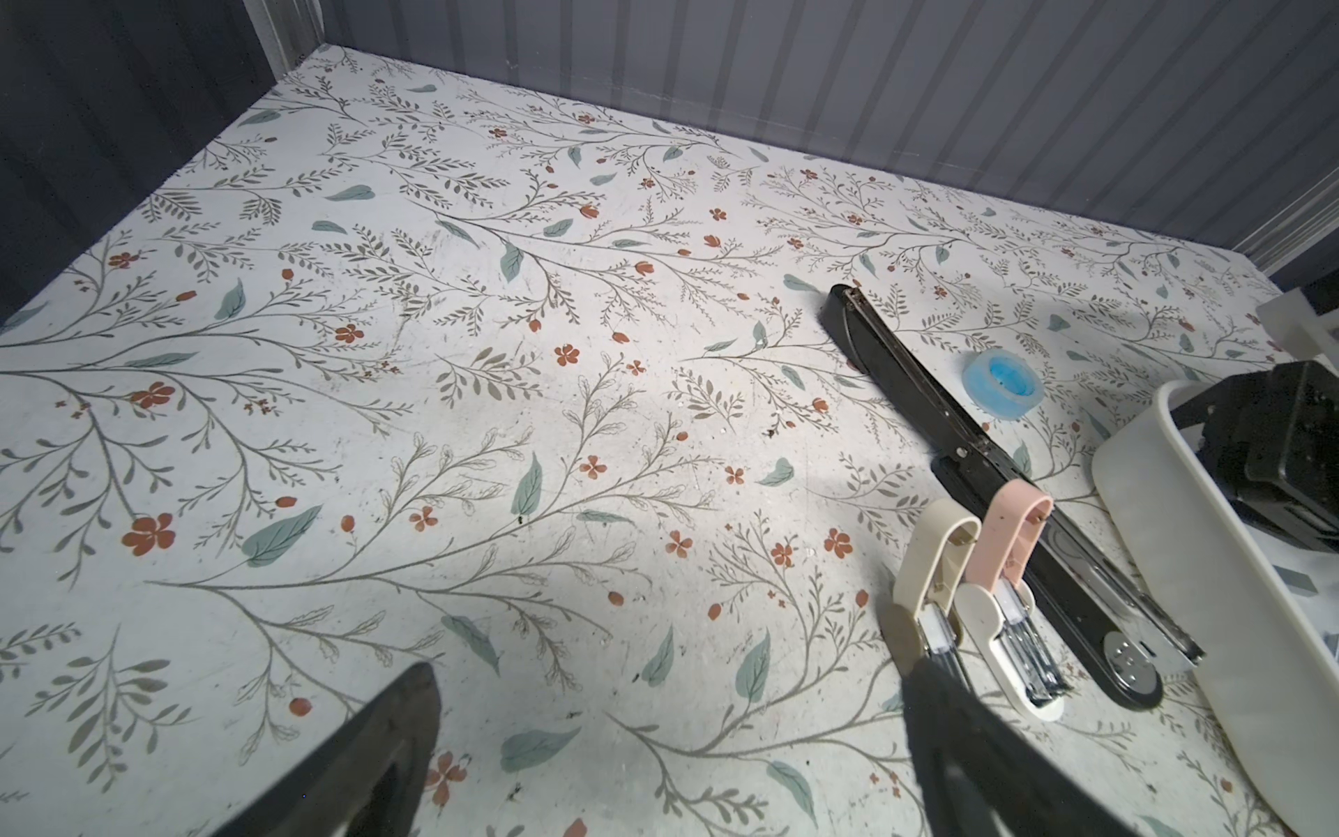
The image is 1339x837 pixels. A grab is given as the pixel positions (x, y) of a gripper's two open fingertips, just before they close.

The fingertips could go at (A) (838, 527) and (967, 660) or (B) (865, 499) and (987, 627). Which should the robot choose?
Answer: B

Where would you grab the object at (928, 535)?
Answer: [[891, 573], [971, 564]]

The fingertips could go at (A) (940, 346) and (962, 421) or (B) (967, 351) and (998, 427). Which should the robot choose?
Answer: B

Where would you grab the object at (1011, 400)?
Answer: [[958, 356], [1037, 425]]

